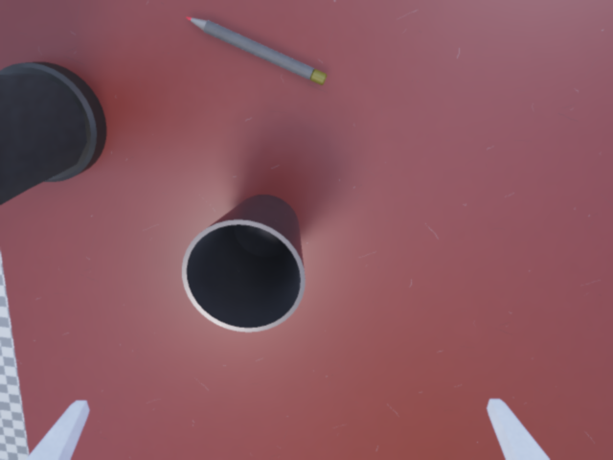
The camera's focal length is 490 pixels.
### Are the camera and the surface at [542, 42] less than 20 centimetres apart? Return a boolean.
False

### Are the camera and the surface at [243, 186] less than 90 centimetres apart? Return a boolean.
True

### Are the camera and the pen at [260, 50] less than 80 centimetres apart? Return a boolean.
True

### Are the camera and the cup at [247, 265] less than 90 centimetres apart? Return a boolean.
True

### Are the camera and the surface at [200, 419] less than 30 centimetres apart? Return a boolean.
False

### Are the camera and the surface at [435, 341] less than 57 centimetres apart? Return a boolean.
True

